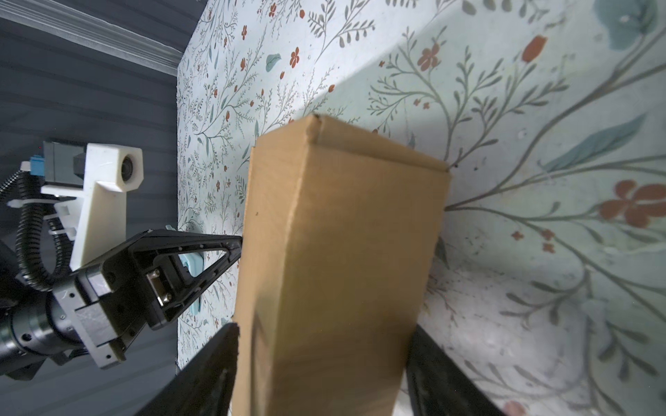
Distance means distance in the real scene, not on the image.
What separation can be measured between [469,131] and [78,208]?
0.852 feet

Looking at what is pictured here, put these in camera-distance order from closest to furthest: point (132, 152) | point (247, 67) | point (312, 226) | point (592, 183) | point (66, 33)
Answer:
point (312, 226)
point (592, 183)
point (132, 152)
point (247, 67)
point (66, 33)

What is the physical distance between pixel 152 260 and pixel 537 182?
0.794 feet

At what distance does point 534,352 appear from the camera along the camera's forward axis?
10.0 centimetres

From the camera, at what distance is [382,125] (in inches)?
6.21

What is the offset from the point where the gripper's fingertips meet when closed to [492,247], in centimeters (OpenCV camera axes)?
(8.1, -3.1, 1.7)

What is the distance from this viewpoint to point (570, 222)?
0.306 ft

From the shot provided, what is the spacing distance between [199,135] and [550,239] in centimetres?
53.0

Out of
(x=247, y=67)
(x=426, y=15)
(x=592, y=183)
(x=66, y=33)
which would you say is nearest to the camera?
(x=592, y=183)

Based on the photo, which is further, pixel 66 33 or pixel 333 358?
pixel 66 33

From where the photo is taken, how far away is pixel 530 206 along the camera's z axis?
102 mm

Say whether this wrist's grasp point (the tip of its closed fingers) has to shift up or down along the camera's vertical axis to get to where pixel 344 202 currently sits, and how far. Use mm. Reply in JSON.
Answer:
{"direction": "up", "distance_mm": 51}

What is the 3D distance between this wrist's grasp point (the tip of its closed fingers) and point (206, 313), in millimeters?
419

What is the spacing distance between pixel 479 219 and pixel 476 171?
2.3 centimetres

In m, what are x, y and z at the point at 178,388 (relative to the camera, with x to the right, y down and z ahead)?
(-0.037, 0.045, 0.060)

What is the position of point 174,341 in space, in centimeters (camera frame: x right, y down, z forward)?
(-37.7, 32.6, 59.5)

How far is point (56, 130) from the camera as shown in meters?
0.49

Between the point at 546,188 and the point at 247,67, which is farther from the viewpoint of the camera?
the point at 247,67

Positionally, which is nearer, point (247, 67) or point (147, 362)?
point (247, 67)

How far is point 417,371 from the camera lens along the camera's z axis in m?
0.09

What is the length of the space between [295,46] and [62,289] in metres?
0.25

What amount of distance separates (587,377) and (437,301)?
0.06 metres

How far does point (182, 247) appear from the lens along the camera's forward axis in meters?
0.19

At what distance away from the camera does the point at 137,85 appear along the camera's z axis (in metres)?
0.58

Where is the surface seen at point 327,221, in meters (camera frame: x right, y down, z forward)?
(0.001, 0.004, 0.067)

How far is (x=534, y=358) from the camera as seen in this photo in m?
0.10

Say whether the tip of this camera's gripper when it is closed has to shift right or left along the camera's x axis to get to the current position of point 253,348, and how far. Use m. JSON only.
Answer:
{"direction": "left", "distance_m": 0.027}
